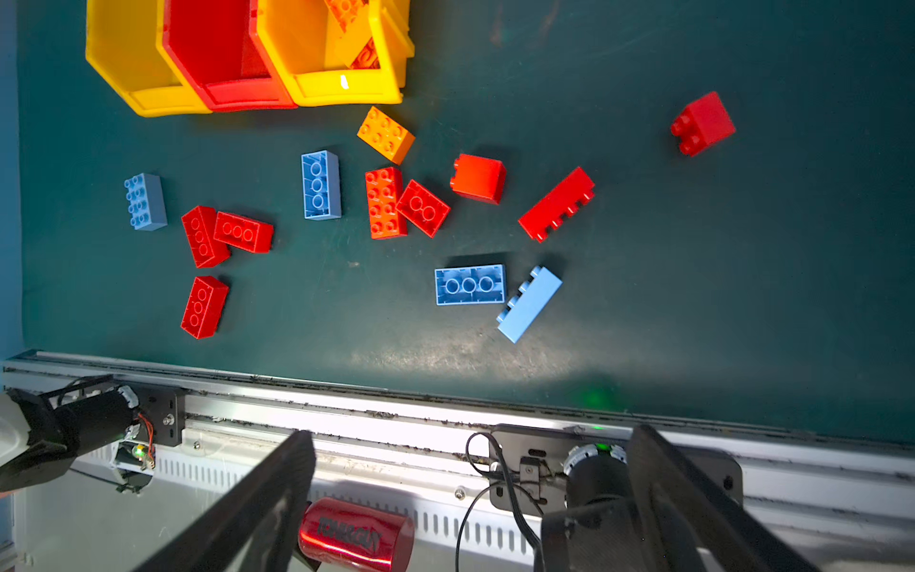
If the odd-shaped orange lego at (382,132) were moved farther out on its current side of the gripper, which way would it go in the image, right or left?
Left.

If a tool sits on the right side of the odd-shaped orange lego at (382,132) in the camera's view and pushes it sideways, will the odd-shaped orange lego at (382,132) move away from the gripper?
Yes.

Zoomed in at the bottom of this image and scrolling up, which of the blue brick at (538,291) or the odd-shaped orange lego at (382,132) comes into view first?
The blue brick.

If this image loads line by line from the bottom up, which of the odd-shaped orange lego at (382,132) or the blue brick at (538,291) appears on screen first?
The blue brick.

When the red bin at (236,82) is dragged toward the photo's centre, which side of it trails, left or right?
Left.

